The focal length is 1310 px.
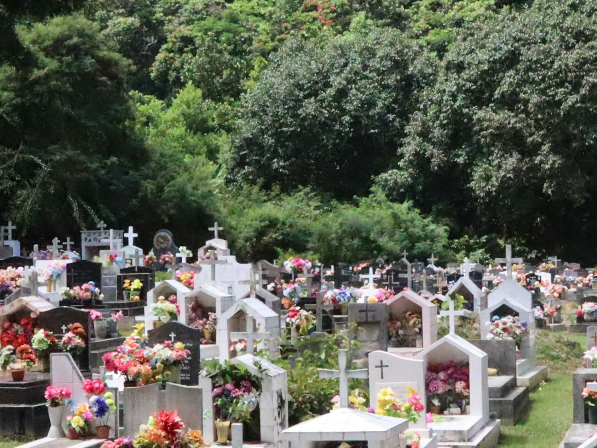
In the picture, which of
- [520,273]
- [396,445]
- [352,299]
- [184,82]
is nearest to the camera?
[396,445]

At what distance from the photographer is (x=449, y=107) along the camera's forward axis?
34.0 meters

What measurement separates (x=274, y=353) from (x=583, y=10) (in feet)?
68.4

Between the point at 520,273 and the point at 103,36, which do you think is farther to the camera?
the point at 103,36

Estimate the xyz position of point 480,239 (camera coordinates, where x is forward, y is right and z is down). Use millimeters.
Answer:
(33785, 4692, 389)

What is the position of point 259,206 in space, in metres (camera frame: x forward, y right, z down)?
(33.47, -0.97, -0.45)

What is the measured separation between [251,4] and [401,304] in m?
28.5

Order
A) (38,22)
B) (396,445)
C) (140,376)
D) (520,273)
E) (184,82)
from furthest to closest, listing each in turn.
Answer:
(184,82) > (38,22) > (520,273) > (140,376) > (396,445)

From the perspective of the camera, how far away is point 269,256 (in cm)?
3217

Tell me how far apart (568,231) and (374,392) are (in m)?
24.1

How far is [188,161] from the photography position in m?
35.1

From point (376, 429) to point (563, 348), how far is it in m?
10.2

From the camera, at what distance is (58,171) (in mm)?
31627

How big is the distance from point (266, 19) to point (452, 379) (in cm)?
3275

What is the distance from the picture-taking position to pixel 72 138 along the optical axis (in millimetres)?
33105

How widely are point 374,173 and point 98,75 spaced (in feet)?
26.1

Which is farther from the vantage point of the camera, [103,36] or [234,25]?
[234,25]

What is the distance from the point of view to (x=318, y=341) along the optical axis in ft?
59.4

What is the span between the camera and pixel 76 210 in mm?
31237

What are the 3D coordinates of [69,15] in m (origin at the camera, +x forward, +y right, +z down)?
(32.67, -5.62, -5.13)

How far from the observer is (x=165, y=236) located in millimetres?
28264

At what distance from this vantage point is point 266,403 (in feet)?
38.3

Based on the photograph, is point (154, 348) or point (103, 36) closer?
point (154, 348)
